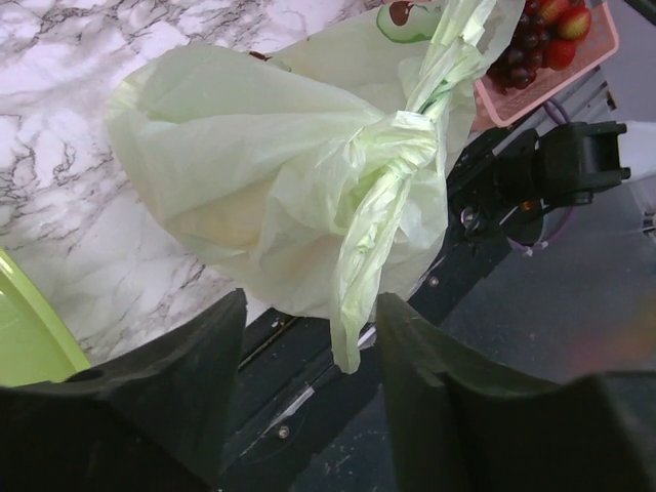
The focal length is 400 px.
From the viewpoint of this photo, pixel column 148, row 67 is 34.2 cm away.
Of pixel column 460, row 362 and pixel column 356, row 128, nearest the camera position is pixel column 460, row 362.
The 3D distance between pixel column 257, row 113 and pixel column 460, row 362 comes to 18.2 cm.
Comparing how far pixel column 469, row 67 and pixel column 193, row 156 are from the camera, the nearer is pixel column 469, row 67.
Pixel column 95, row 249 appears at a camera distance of 33.3 cm.
